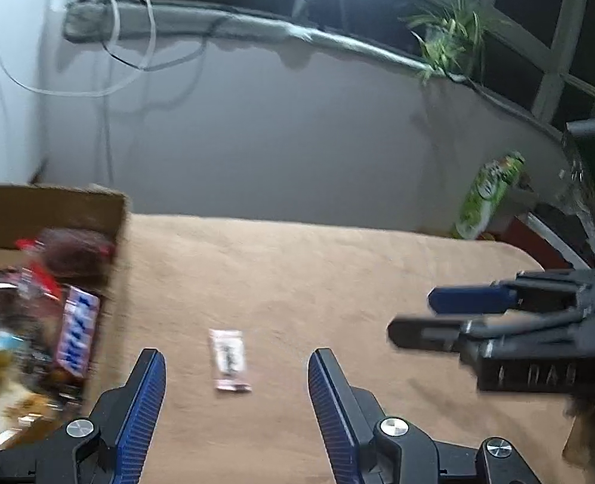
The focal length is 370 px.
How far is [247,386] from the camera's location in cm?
22.0

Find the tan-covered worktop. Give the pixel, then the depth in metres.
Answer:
(334,297), 0.316 metres

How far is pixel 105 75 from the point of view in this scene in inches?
22.59

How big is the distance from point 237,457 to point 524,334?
6.29 inches

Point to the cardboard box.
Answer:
(119, 248)

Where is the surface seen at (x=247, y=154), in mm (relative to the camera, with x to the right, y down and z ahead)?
(-102, -186, 758)

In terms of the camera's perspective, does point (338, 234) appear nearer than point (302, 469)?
No

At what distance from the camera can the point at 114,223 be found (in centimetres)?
25.5

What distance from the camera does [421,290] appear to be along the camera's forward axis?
361mm

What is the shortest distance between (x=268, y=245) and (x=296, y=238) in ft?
0.115

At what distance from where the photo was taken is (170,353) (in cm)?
22.4

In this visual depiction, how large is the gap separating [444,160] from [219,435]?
90.2 cm

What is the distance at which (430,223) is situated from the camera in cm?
102.9

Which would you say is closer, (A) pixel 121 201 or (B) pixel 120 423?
(B) pixel 120 423

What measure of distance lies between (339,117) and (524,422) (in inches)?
26.41

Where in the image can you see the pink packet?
[229,358]

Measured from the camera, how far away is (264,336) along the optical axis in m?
0.259

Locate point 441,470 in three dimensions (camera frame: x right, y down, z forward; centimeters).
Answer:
(3.5, 5.0, 6.7)

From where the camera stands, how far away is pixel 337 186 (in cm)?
86.5

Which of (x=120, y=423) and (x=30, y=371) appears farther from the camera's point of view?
(x=30, y=371)
